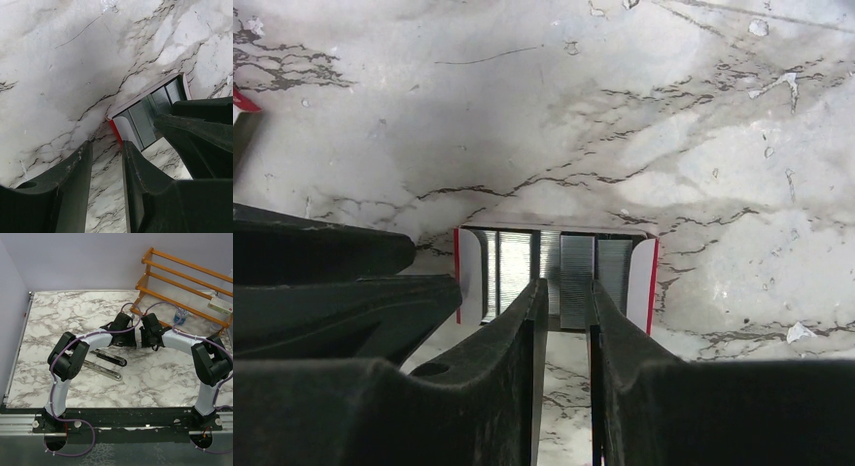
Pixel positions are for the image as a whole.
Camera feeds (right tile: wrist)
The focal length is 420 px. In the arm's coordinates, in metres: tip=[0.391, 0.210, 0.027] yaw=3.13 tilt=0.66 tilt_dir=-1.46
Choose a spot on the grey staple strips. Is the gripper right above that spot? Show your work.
Grey staple strips: at (511, 264)
Where the gripper would land: (570, 284)
Error right in the image ~ -0.022 m
Error up in the image ~ 0.007 m
Image right, in the arm's axes = (cos(yaw), sin(yaw)) = (cos(3.13), sin(3.13)) = (-1.000, 0.012)
Image up, in the arm's axes = (-sin(yaw), cos(yaw)) = (-0.012, -1.000)
Move = error right * image right + error up * image up = -0.022 * (-1.000, 0.012) + 0.007 * (-0.012, -1.000) = (0.022, -0.007) m
New position = tip + move = (0.391, 0.210) + (0.022, -0.007) = (0.413, 0.203) m
Distance to move = sqrt(0.022**2 + (-0.007)**2) = 0.023 m
Lined up (within 0.02 m)? 0.023 >= 0.02, so no
